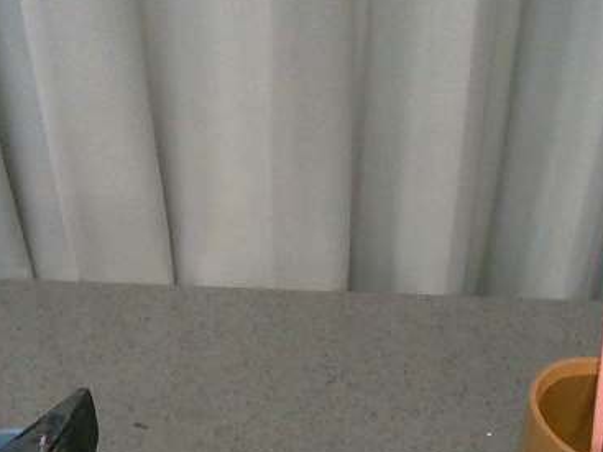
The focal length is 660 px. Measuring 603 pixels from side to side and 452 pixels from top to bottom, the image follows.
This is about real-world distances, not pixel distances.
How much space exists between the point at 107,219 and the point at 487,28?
0.370 meters

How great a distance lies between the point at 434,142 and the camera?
56.8 centimetres

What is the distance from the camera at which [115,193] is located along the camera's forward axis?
0.596 m

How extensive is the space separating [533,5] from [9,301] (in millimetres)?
535

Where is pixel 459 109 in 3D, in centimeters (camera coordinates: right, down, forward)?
(13.0, -9.6, 54.7)

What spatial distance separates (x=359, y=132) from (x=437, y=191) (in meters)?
0.088

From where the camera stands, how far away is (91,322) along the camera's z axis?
0.585m

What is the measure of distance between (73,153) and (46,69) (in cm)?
7.5

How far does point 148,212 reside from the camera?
609mm

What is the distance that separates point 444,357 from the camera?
547mm

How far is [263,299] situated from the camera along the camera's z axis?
0.618 metres

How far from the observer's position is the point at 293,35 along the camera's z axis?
0.518m

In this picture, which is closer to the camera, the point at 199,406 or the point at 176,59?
the point at 199,406

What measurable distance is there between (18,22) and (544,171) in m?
0.472

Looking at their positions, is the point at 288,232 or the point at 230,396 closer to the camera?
the point at 230,396

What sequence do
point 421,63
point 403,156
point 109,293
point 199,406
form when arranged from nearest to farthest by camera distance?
point 199,406, point 421,63, point 403,156, point 109,293

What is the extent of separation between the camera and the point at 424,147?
57.4 cm

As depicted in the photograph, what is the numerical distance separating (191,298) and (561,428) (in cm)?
36.5

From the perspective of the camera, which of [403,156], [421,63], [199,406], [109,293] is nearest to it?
[199,406]

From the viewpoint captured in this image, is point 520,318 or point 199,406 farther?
point 520,318

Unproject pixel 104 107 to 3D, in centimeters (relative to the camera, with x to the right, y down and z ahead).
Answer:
(-16.6, -9.9, 55.4)

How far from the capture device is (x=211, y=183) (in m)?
0.600

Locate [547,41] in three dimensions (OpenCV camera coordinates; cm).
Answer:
(20.4, -15.2, 54.8)
